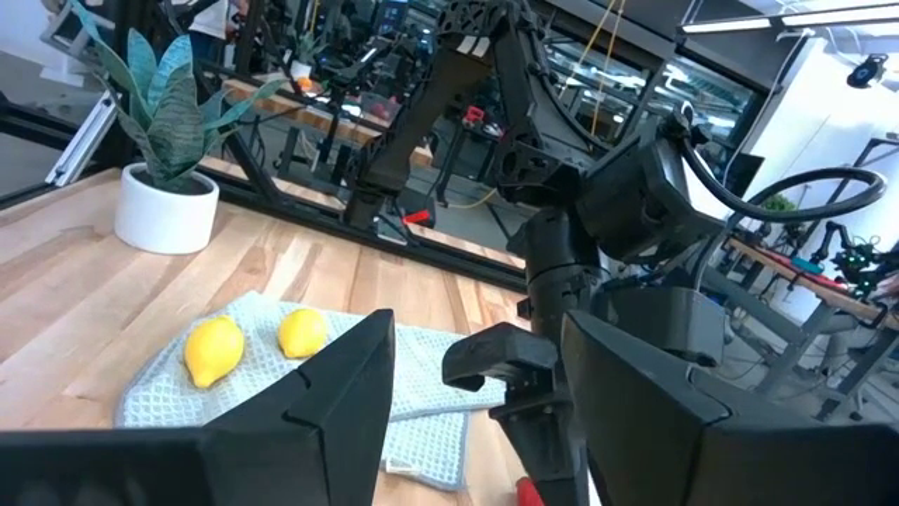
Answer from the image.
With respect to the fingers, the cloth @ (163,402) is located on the left.
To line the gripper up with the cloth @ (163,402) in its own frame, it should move 8.7 inches left and 6.6 inches down.
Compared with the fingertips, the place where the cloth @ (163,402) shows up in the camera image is lower.
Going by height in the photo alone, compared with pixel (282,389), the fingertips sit higher.
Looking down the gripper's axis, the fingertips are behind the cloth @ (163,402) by 7.1 inches.
